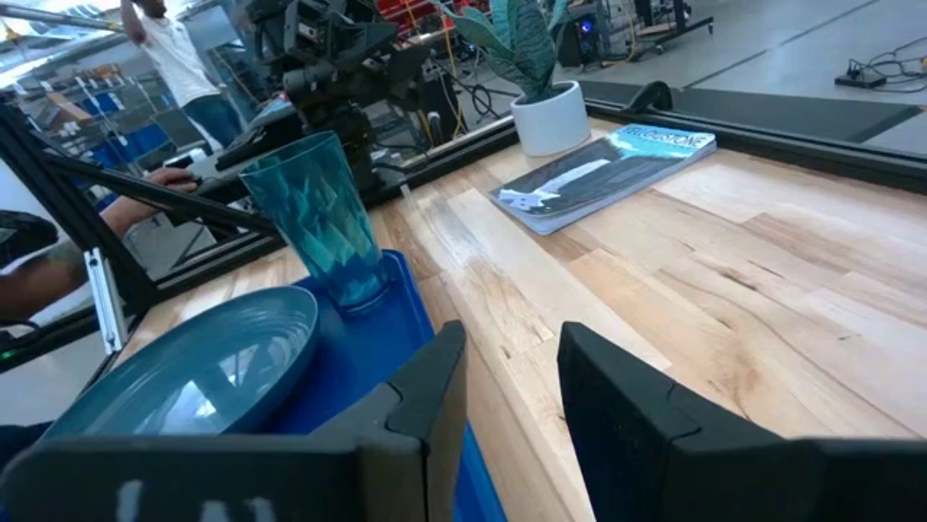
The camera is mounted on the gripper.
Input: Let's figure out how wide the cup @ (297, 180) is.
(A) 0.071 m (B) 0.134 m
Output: (A) 0.071 m
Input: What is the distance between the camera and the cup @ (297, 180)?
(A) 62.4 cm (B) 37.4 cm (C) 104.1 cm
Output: (B) 37.4 cm
